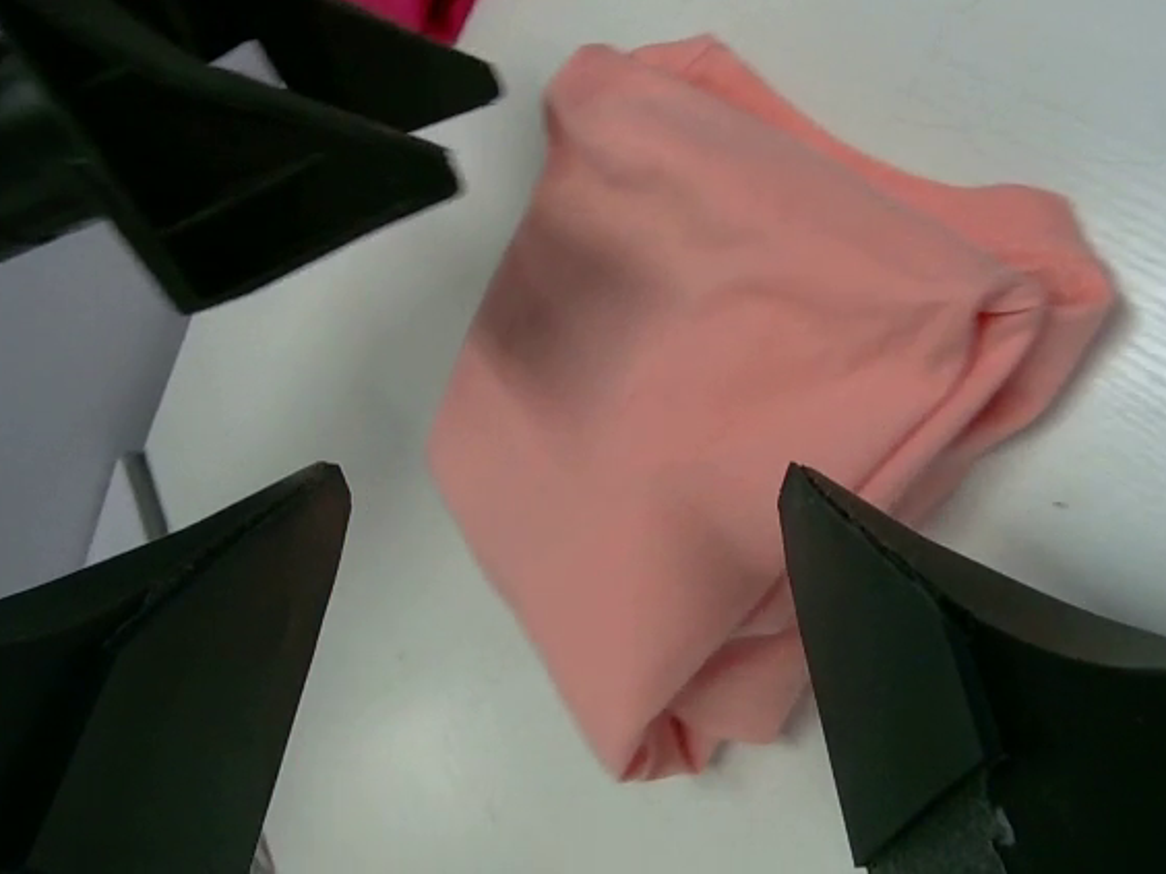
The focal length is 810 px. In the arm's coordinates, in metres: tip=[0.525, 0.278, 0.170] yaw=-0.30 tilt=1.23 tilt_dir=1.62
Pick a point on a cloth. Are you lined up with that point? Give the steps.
Cloth: at (728, 300)
Going straight down, the gripper lands at: (912, 515)
Error right in the image ~ -0.038 m
Error up in the image ~ 0.069 m
Image right, in the arm's axes = (cos(yaw), sin(yaw)) = (cos(-0.30), sin(-0.30)) = (0.955, -0.296)
Image up, in the arm's axes = (-sin(yaw), cos(yaw)) = (0.296, 0.955)
Move = error right * image right + error up * image up = -0.038 * (0.955, -0.296) + 0.069 * (0.296, 0.955) = (-0.016, 0.077) m
Target = tip + move = (0.525, 0.278) + (-0.016, 0.077) = (0.509, 0.355) m
Length of the move = sqrt((-0.016)**2 + 0.077**2) = 0.079 m
Lined up (within 0.02 m)? 0.079 >= 0.02, so no
